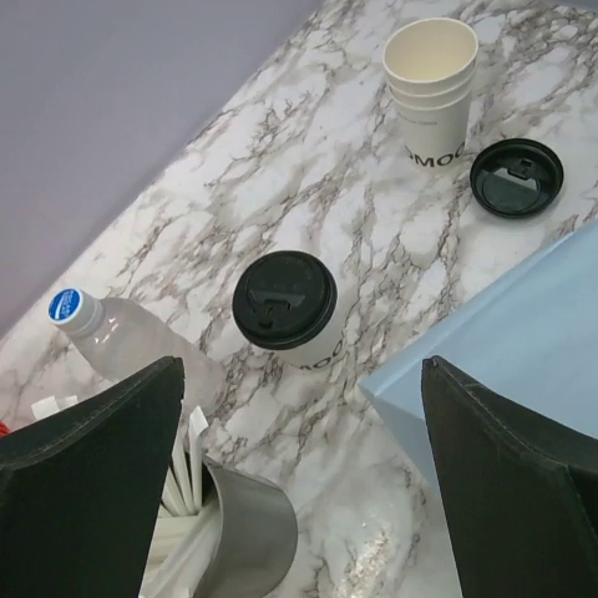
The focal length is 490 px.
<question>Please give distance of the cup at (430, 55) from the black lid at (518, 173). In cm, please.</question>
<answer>15.5 centimeters.</answer>
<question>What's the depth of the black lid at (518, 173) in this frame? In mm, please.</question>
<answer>523 millimeters.</answer>
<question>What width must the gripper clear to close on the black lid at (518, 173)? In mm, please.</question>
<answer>91 millimeters.</answer>
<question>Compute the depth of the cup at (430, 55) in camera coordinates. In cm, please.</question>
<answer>48.2 centimeters.</answer>
